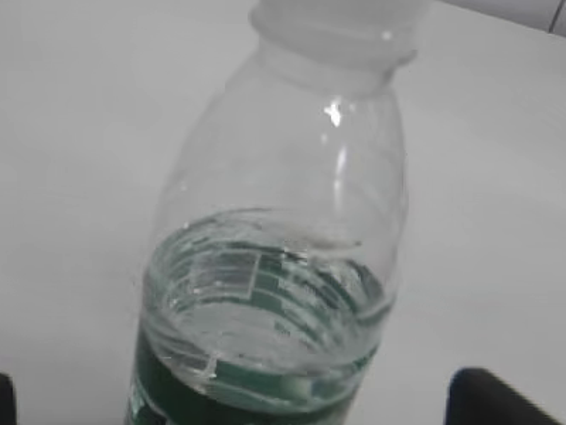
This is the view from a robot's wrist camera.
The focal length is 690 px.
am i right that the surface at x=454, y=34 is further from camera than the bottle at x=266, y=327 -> yes
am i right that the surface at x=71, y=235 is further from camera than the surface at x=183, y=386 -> yes
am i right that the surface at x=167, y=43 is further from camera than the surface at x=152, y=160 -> yes
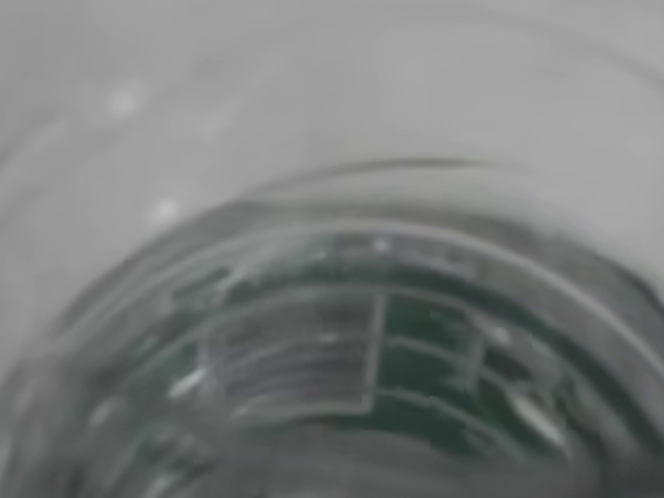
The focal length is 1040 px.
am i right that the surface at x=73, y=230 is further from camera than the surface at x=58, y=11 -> no
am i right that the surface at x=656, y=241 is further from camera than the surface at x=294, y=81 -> no
